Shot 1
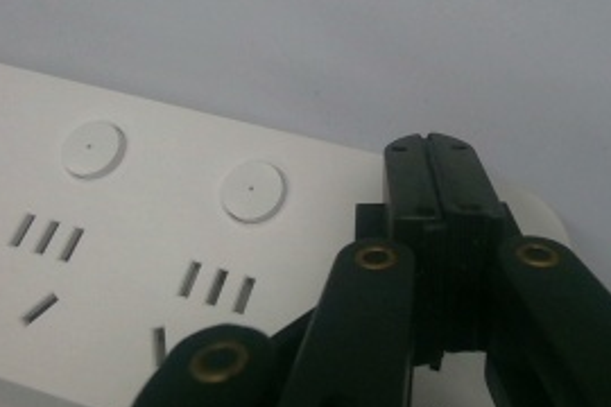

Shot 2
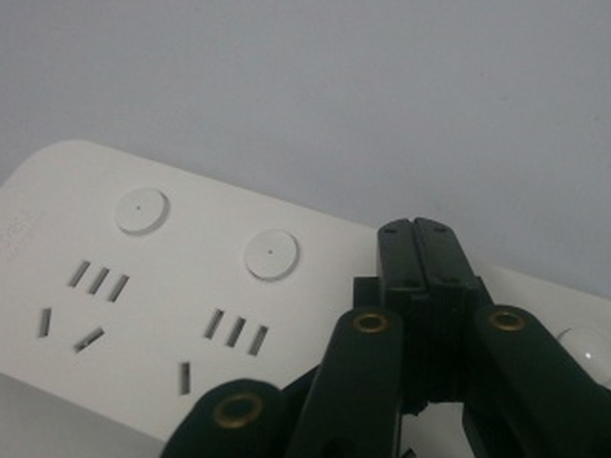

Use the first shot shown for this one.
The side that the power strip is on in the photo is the left.
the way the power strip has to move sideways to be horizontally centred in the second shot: right.
